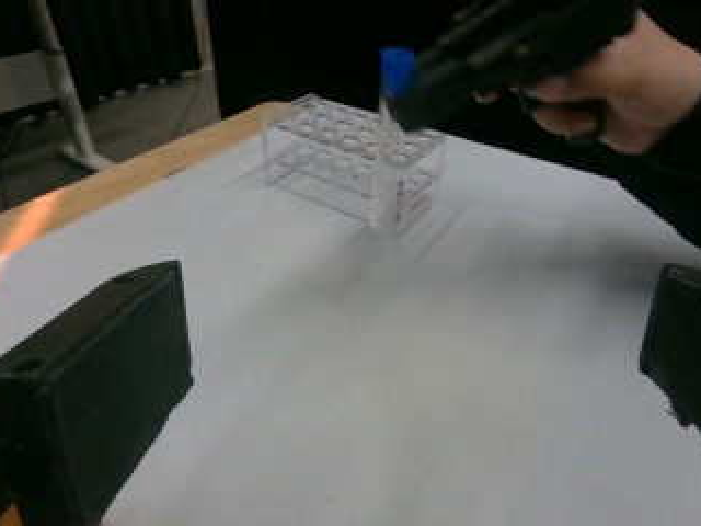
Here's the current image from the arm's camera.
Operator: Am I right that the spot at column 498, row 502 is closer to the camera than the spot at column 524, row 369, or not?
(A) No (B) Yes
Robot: B
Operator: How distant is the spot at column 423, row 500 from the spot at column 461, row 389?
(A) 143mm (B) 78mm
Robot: B
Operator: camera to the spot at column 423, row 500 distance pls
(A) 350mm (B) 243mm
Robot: B
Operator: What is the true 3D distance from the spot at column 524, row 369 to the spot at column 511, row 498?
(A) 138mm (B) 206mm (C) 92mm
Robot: C
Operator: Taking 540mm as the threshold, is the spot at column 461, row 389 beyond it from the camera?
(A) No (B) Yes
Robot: A
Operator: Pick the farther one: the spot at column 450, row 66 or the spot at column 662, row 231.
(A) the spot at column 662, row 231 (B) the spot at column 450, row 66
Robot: A
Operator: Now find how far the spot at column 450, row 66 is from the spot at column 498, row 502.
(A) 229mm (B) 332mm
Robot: A
